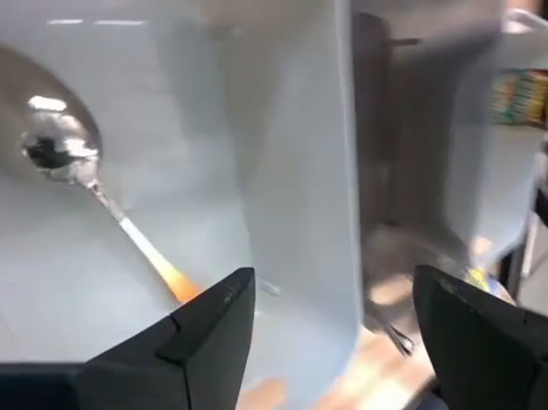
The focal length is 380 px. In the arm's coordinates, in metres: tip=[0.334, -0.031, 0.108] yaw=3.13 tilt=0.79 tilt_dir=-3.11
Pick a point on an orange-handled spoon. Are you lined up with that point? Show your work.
Orange-handled spoon: at (99, 194)
Spot straight below the gripper: (160, 204)
Error right in the picture ~ -0.027 m
Error up in the picture ~ 0.011 m
Picture right, in the arm's axes = (cos(yaw), sin(yaw)) = (cos(3.13), sin(3.13)) = (-1.000, 0.012)
Picture up, in the arm's axes = (-sin(yaw), cos(yaw)) = (-0.012, -1.000)
Move = error right * picture right + error up * picture up = -0.027 * (-1.000, 0.012) + 0.011 * (-0.012, -1.000) = (0.027, -0.011) m
Goal = tip + move = (0.334, -0.031) + (0.027, -0.011) = (0.361, -0.042) m
Distance to move = sqrt(0.027**2 + (-0.011)**2) = 0.029 m
Lined up (within 0.02 m)? 0.029 >= 0.02, so no
